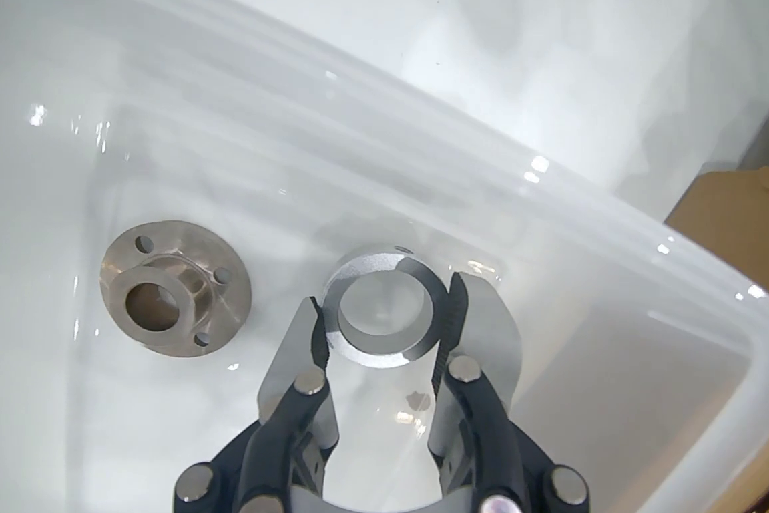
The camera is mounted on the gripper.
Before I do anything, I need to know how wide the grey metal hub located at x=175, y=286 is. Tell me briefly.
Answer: That'd be about 5.6 cm.
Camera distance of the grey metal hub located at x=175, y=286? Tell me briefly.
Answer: I'd say 11.8 cm.
